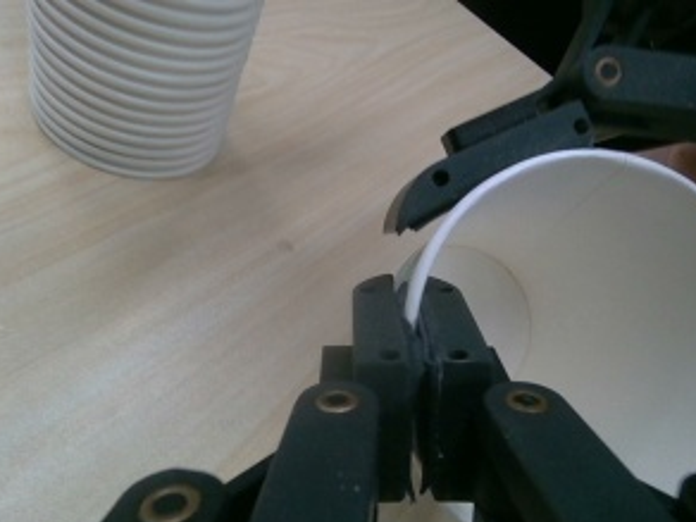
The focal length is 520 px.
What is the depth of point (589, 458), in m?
0.05
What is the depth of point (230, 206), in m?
0.21
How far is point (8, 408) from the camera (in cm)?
13.5
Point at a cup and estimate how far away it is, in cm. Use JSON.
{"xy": [137, 63], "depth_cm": 16.3}
